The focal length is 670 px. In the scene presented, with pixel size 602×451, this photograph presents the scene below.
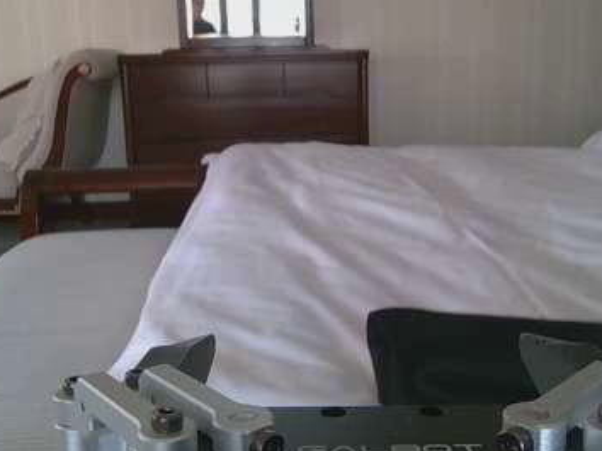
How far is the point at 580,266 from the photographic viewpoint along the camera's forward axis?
771mm

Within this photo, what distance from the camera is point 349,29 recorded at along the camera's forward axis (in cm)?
358.2

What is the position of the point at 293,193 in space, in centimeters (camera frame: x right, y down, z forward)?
(-1.2, -5.9, 121.0)

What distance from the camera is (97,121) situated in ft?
10.542

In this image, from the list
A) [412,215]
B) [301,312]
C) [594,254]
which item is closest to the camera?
[301,312]

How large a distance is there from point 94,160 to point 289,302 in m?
2.881

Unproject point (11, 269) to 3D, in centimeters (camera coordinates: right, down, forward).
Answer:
(-58.2, 8.8, 137.9)

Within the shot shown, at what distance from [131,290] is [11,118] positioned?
262.3cm

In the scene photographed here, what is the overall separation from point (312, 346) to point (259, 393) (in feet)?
0.316

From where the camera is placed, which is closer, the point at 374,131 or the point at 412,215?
the point at 412,215

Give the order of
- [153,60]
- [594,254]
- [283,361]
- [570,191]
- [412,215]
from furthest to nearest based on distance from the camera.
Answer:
[153,60] → [570,191] → [412,215] → [594,254] → [283,361]

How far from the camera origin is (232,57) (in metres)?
3.123

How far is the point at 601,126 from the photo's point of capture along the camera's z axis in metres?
3.762

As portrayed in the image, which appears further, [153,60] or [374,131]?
[374,131]

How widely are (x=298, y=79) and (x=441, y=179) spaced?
6.594ft

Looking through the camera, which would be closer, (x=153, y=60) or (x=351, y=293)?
(x=351, y=293)

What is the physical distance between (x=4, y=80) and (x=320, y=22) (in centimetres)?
169.6

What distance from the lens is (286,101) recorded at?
3.179 metres

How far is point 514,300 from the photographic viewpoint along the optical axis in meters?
0.661

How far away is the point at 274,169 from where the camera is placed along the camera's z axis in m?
1.429

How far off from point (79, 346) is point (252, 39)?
2775 mm

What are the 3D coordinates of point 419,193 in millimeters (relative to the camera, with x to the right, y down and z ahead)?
(197, -54, 1103)

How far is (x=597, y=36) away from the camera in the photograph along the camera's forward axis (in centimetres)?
363.6
